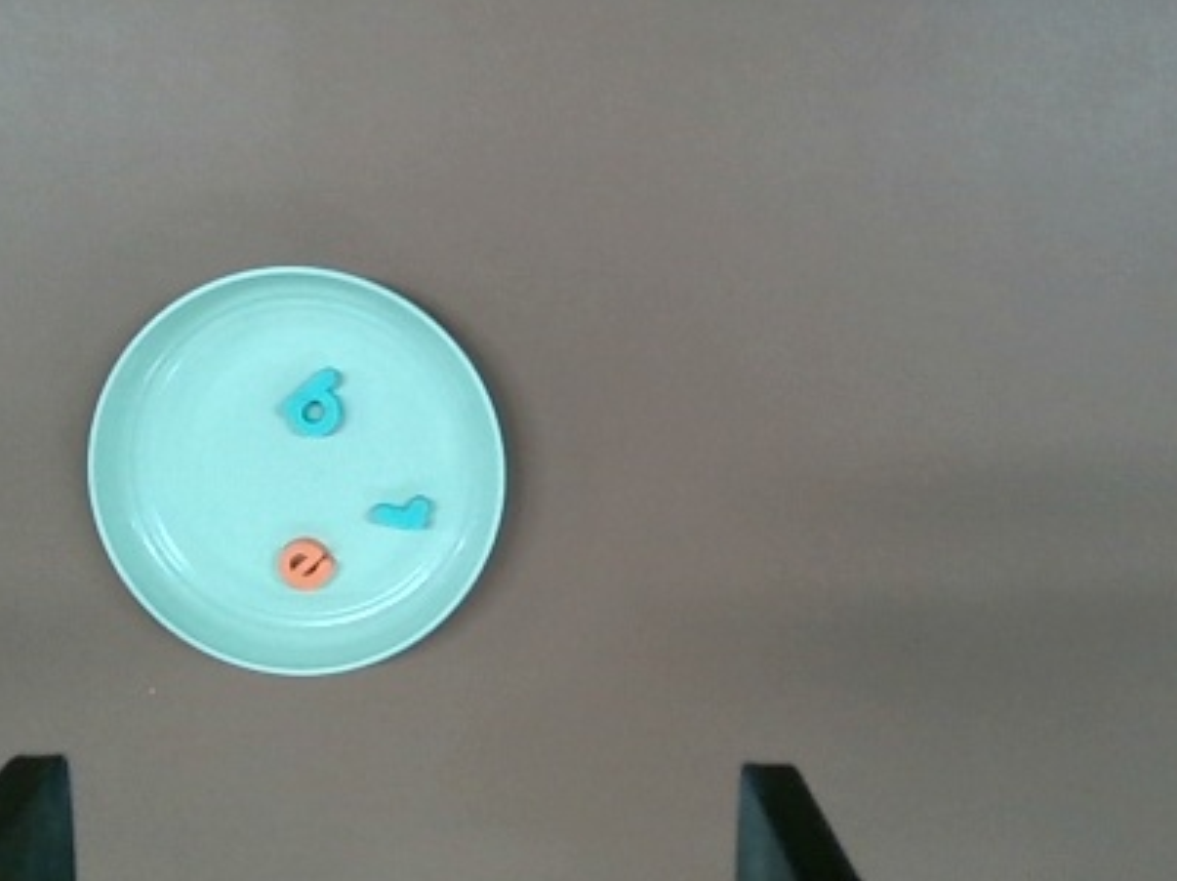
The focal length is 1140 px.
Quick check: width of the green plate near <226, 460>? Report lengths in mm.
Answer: Around 199 mm, I'd say.
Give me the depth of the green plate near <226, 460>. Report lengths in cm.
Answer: About 55.7 cm from the camera.
